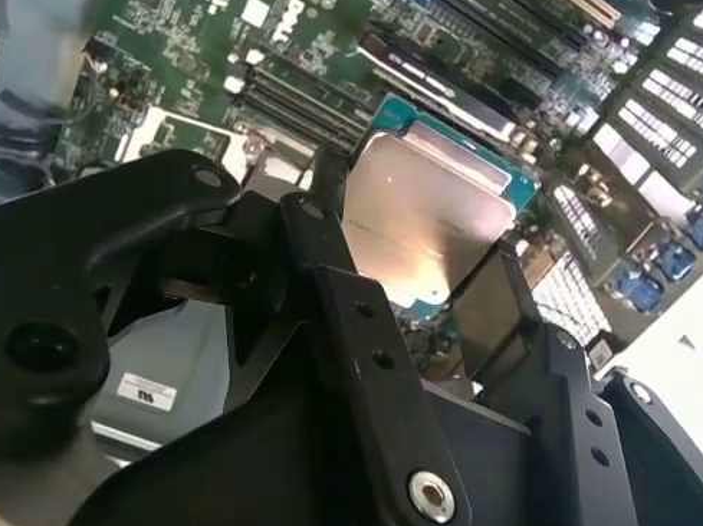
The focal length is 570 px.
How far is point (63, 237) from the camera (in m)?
0.076
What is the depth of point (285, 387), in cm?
8.0
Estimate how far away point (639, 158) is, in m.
0.305
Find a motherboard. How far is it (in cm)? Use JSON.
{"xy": [266, 16], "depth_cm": 32.0}
